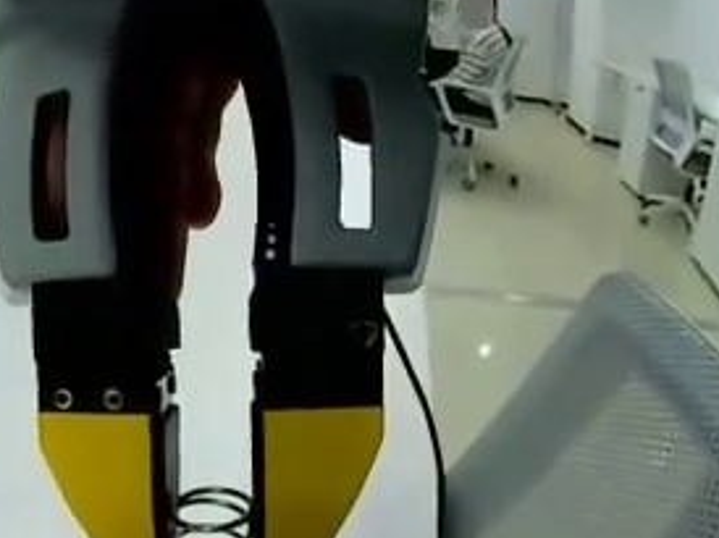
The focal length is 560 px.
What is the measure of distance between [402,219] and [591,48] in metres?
4.938

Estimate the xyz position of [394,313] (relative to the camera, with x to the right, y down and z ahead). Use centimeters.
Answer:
(3.1, 3.8, 47.8)

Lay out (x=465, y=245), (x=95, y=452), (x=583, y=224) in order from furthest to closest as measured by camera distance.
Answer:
1. (x=583, y=224)
2. (x=465, y=245)
3. (x=95, y=452)

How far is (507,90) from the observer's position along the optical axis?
288.9 cm

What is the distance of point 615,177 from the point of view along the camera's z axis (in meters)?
3.705

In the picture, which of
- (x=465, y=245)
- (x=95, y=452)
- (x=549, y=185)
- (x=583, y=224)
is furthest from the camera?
(x=549, y=185)

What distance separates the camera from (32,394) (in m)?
0.352

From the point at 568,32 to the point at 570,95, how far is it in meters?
0.730

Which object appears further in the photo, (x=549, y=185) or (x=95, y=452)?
(x=549, y=185)

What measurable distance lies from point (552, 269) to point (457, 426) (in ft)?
3.720

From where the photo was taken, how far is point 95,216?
3.22 inches

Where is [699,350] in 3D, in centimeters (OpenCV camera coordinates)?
(14.6, 2.5, 20.3)

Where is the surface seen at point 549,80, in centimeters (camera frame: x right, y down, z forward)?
(197.1, -192.7, 516.4)

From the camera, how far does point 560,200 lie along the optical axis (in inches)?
123.74

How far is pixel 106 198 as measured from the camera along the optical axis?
83 mm

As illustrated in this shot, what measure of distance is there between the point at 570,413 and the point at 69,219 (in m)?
0.252

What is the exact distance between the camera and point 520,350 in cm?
184.1

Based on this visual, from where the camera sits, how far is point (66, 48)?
0.081m

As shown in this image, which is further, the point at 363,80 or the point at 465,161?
the point at 465,161

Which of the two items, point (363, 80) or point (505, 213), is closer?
point (363, 80)

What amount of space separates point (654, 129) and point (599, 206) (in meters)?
0.605

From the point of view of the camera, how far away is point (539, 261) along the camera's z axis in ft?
7.998
